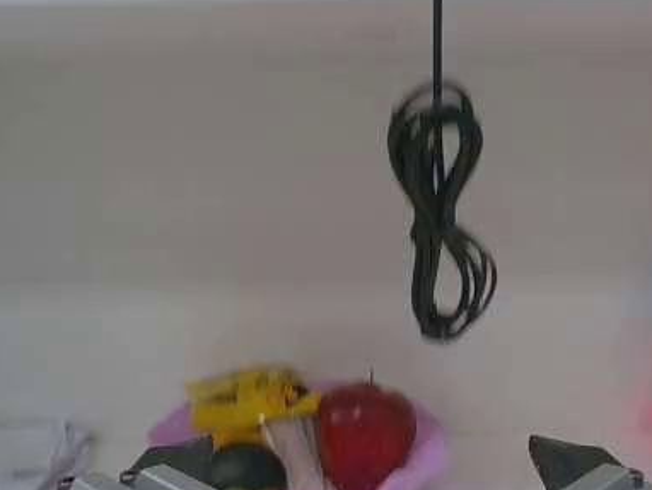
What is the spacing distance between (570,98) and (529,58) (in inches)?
1.80

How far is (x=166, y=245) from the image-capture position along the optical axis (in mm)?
567

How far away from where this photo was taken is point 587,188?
54.7cm

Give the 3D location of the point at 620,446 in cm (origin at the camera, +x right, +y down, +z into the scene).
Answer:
(25.6, 17.5, 56.1)

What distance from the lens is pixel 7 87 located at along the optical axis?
54.8cm

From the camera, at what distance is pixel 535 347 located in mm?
577

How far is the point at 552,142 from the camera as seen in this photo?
54.3cm

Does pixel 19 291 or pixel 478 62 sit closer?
pixel 478 62

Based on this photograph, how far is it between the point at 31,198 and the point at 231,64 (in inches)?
7.92

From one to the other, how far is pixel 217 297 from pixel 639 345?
0.37 meters

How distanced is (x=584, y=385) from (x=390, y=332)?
182 mm

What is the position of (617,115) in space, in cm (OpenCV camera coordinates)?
(23.2, -10.3, 53.4)

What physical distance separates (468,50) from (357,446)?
0.30 meters

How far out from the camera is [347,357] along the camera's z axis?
0.58 m

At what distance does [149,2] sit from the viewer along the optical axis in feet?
1.03

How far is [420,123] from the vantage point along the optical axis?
274 mm

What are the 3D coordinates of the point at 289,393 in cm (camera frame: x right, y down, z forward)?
(-2.7, 11.0, 48.6)

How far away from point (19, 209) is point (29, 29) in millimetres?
221

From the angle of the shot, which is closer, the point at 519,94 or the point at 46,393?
the point at 519,94

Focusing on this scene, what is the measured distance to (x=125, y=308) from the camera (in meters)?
0.58
